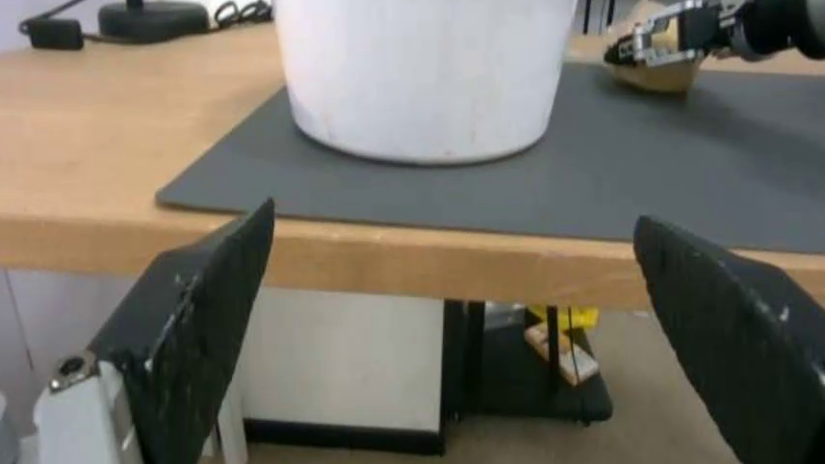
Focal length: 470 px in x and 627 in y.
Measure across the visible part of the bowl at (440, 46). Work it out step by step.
Real span ≈ 18.8 cm
Opposite edges: (281, 53), (567, 41)
Span in the image = √((567 − 281)² + (53 − 41)²) = 286 px
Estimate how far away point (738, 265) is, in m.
0.093
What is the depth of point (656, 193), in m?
0.290
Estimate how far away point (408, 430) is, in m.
1.132
